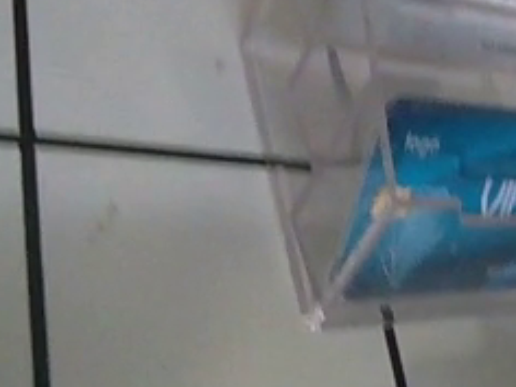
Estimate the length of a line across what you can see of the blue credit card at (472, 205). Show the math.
Physical size ~ 5.6 cm
Edges: (463, 290), (483, 105)
Size in pixels = sqrt((483 - 463)**2 + (290 - 105)**2) = 186 px
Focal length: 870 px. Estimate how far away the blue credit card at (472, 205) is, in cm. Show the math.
Depth = focal length * physical size / size in pixels = 870 * 5.6 / 186 = 26.2 cm
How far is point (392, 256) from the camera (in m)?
0.236
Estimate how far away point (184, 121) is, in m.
0.241
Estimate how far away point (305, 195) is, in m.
0.244
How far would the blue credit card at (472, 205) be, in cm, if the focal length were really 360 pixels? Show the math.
Depth = focal length * physical size / size in pixels = 360 * 5.6 / 186 = 10.8 cm
